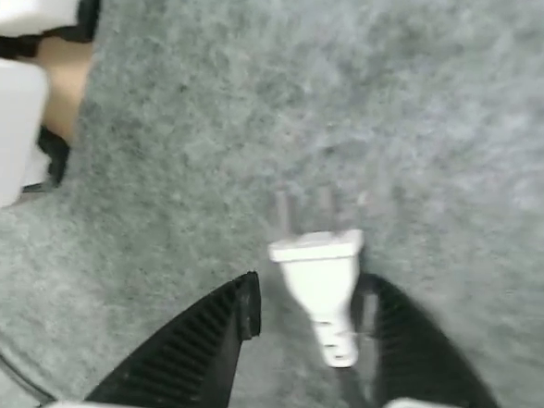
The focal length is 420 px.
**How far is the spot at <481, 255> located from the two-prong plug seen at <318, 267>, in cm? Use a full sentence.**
The straight-line distance between the spot at <481, 255> and the two-prong plug seen at <318, 267> is 4 centimetres.

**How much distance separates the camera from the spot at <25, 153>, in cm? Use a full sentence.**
The spot at <25, 153> has a depth from the camera of 13 centimetres.

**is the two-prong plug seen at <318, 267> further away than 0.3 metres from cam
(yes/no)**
No

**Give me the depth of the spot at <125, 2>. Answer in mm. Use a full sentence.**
Looking through the camera, the spot at <125, 2> is about 124 millimetres away.

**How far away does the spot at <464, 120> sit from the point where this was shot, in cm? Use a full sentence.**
The distance between the lens and the spot at <464, 120> is 10 centimetres.

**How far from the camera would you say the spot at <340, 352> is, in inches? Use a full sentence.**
The range from the camera to the spot at <340, 352> is 5 inches.

